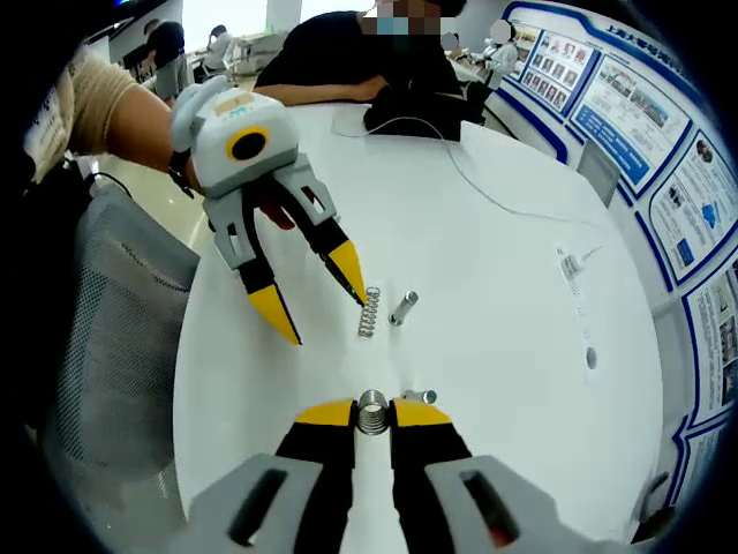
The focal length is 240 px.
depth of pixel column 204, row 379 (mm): 193
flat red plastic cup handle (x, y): Can't see any flat red plastic cup handle
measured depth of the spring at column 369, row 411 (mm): 109
